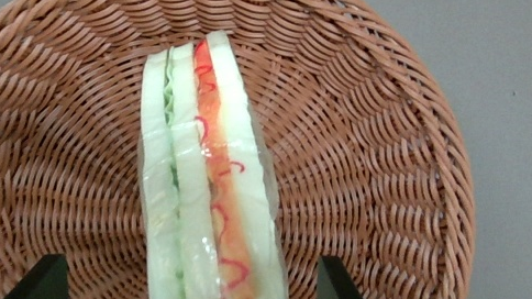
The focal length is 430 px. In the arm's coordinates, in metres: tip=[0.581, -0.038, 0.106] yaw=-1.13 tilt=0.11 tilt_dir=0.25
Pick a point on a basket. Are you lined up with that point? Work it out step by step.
Basket: pixel (15, 131)
Spot straight below the gripper: (195, 263)
Offset right in the image ~ -0.108 m
Offset up in the image ~ 0.046 m
Image right, in the arm's axes = (cos(yaw), sin(yaw)) = (cos(-1.13), sin(-1.13)) = (0.427, -0.904)
Image up, in the arm's axes = (-sin(yaw), cos(yaw)) = (0.904, 0.427)
Move = offset right * image right + offset up * image up = -0.108 * (0.427, -0.904) + 0.046 * (0.904, 0.427) = (-0.005, 0.117) m
Target = tip + move = (0.581, -0.038) + (-0.005, 0.117) = (0.576, 0.079) m
Distance to move = sqrt((-0.005)**2 + 0.117**2) = 0.117 m
Lined up (within 0.02 m)? 0.117 >= 0.02, so no
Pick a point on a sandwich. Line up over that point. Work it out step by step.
Sandwich: pixel (207, 198)
Spot straight below the gripper: (195, 263)
Offset right in the image ~ 0.004 m
Offset up in the image ~ 0.026 m
Image right, in the arm's axes = (cos(yaw), sin(yaw)) = (cos(-1.13), sin(-1.13)) = (0.427, -0.904)
Image up, in the arm's axes = (-sin(yaw), cos(yaw)) = (0.904, 0.427)
Move = offset right * image right + offset up * image up = 0.004 * (0.427, -0.904) + 0.026 * (0.904, 0.427) = (0.025, 0.007) m
Target = tip + move = (0.581, -0.038) + (0.025, 0.007) = (0.606, -0.031) m
Distance to move = sqrt(0.025**2 + 0.007**2) = 0.026 m
Lined up to begin with (within 0.02 m)? 0.026 >= 0.02, so no
